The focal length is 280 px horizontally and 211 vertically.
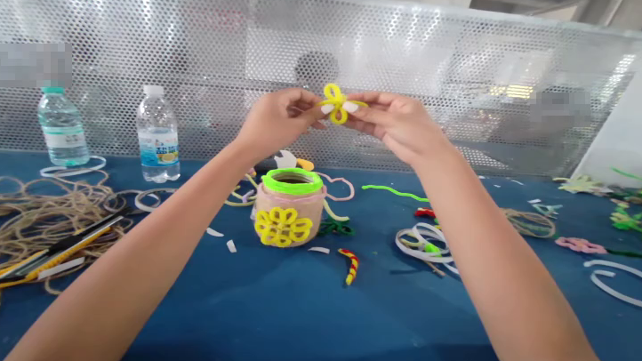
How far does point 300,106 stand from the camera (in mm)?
315

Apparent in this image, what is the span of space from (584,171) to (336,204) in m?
0.789

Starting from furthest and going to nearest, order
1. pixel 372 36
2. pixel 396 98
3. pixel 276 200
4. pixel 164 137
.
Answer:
1. pixel 372 36
2. pixel 164 137
3. pixel 276 200
4. pixel 396 98

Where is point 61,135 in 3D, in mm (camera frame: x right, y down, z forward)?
(-533, -123, 548)

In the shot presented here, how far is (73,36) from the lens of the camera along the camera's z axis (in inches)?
22.34

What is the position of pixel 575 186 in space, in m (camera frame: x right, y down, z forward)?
(0.693, 0.018, 0.804)

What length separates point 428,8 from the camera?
0.603 m

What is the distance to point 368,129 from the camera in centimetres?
32.6

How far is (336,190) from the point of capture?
2.006 feet

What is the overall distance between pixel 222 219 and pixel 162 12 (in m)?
0.655

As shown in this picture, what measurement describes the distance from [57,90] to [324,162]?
2.017 ft

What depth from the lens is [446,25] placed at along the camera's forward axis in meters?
0.612

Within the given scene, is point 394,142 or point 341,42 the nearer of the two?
point 394,142

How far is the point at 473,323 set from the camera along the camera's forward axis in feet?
0.964

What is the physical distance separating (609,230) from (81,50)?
47.03 inches

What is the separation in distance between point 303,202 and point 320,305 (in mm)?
142

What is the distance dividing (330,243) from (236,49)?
0.589 meters

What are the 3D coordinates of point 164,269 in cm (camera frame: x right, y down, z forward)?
(-12.4, 9.3, 22.6)

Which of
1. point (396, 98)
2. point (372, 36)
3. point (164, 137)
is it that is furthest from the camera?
point (372, 36)

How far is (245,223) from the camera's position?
1.424ft

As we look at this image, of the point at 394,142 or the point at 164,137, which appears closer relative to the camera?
the point at 394,142

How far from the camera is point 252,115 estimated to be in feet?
0.889
